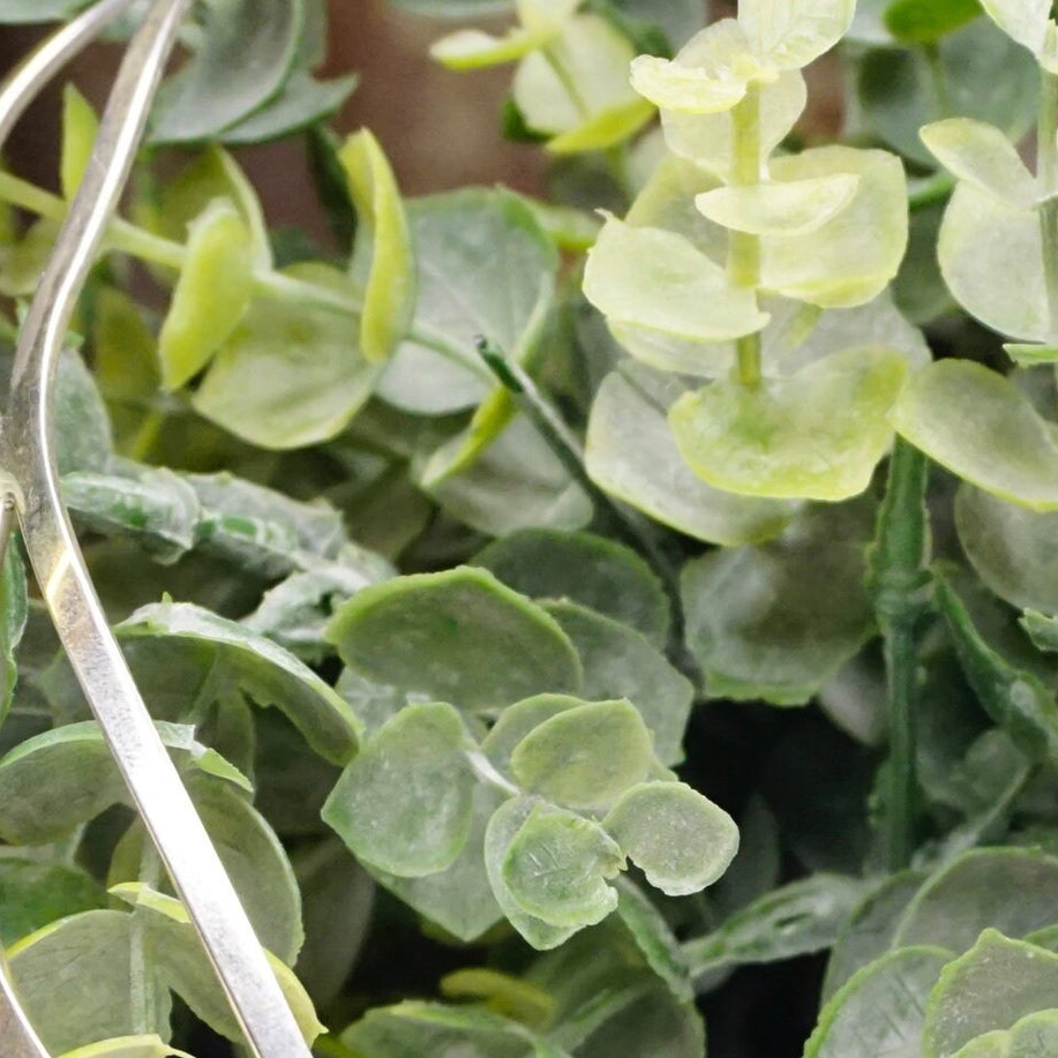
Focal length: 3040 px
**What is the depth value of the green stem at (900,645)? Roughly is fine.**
Approximately 268 millimetres.

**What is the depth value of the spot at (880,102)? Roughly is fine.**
Approximately 305 millimetres.

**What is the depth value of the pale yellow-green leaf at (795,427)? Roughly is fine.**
Approximately 253 millimetres.

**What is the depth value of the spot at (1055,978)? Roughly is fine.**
Approximately 253 millimetres.

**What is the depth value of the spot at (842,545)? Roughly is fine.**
Approximately 276 millimetres.

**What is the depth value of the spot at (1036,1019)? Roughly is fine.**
Approximately 244 millimetres.

